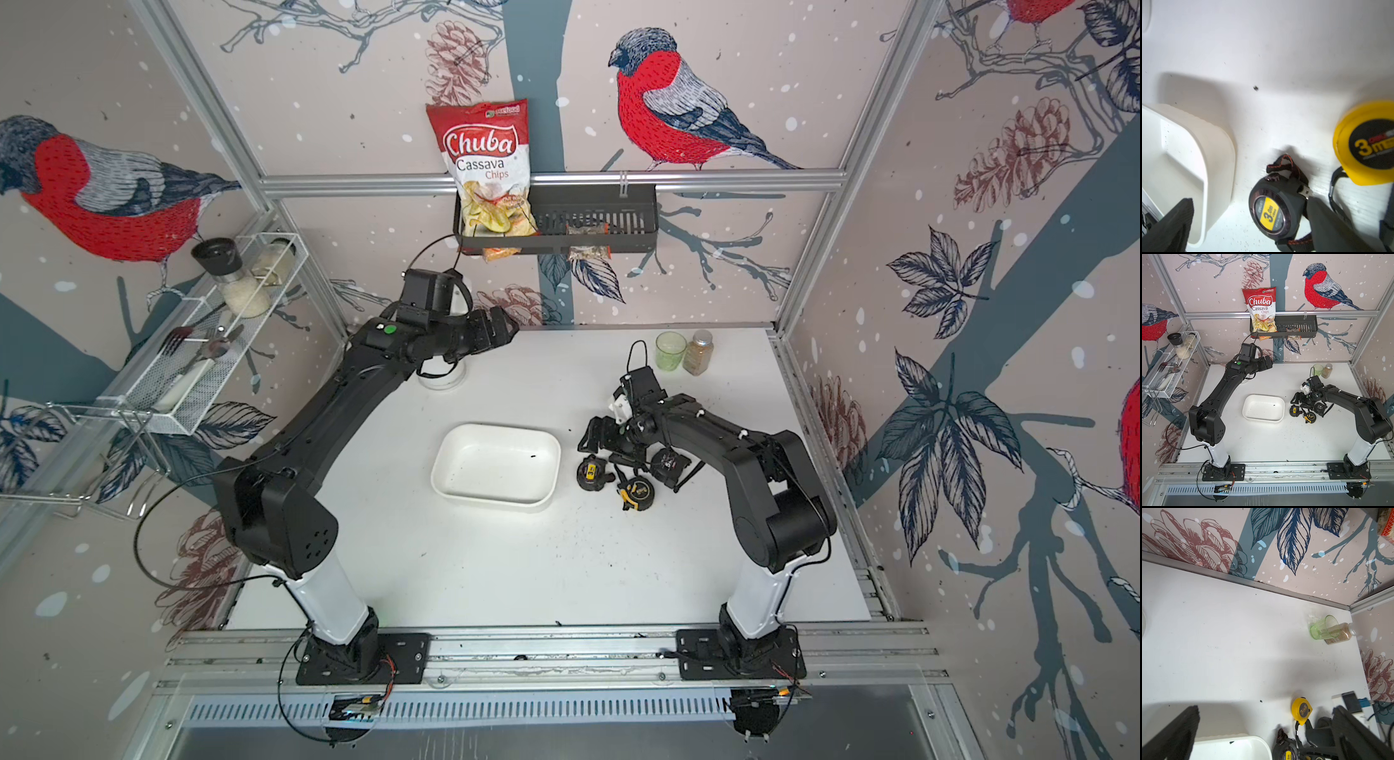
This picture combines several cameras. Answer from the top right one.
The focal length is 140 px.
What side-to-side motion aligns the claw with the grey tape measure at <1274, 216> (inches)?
1.0 in to the right.

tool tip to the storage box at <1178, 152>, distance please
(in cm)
25.4 cm.

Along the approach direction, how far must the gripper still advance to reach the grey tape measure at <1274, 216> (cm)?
2.8 cm.

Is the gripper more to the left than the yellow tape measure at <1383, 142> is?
Yes.

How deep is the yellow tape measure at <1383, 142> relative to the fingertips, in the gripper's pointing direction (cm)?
2.0 cm.

